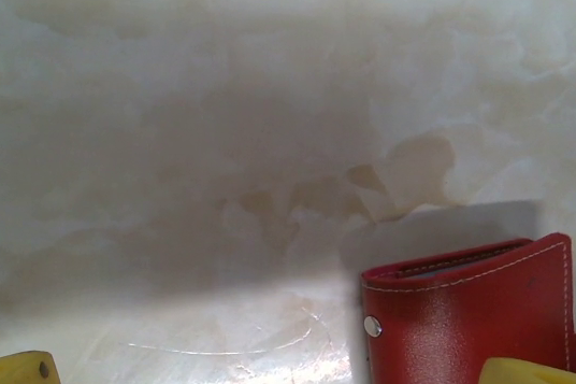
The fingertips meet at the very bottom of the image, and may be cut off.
> Quick one: fingertip distance to the wallet? I need it in inches. Just the number.
2.5
